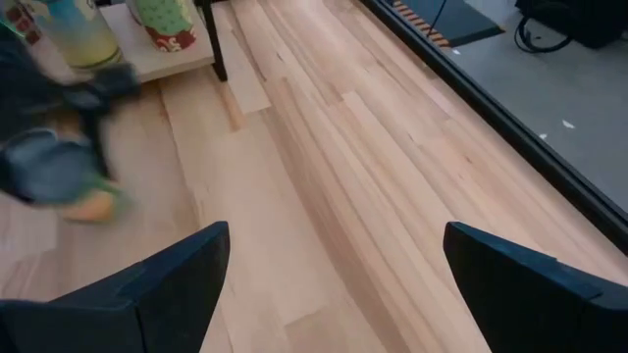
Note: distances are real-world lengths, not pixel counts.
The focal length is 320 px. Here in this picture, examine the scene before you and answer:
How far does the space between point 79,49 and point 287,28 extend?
31.0 cm

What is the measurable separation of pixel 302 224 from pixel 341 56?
300mm

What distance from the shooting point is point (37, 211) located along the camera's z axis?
0.35 metres

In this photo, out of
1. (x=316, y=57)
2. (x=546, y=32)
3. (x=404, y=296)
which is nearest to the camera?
(x=404, y=296)

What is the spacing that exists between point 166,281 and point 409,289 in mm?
280

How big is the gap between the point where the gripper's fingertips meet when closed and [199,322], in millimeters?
51

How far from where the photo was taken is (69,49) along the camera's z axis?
38.0 centimetres

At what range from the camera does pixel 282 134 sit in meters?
0.41

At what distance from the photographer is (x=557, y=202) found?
36.0cm

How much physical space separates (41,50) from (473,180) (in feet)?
1.95

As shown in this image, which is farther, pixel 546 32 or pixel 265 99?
pixel 546 32

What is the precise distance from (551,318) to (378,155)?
1.097ft

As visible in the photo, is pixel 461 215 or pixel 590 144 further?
pixel 590 144

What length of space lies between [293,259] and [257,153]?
0.14m

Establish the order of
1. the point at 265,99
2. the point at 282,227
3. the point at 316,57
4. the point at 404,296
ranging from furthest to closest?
the point at 316,57, the point at 265,99, the point at 282,227, the point at 404,296

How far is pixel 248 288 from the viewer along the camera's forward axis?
302 millimetres

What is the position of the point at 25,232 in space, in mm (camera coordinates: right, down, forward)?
(-301, 57, 333)

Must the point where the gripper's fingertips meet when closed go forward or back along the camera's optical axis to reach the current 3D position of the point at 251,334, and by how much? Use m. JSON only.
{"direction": "forward", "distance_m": 0.170}

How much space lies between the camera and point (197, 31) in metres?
0.46

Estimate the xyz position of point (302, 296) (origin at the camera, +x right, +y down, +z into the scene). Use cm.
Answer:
(-0.8, 11.0, 29.8)

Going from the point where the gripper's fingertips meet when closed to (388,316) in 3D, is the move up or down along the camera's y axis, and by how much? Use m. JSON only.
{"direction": "down", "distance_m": 0.107}

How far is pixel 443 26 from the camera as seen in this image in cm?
203.8

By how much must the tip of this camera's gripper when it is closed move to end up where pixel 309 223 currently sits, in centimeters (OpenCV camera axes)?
(-1.2, 2.8, 23.2)

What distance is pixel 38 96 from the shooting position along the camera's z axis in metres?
0.23

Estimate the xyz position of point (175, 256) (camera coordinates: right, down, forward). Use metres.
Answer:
(-0.033, 0.019, 0.078)

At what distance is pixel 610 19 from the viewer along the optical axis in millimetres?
1771

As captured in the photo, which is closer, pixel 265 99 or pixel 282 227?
pixel 282 227
